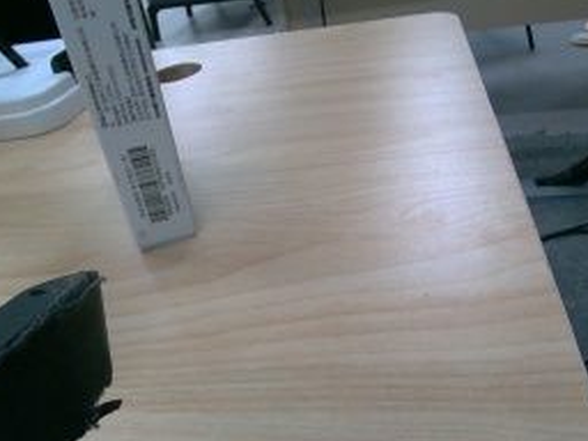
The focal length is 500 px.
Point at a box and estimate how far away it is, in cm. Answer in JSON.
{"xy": [97, 10], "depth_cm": 17.4}
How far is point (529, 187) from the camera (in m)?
1.29
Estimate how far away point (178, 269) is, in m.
0.22
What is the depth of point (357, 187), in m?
0.25
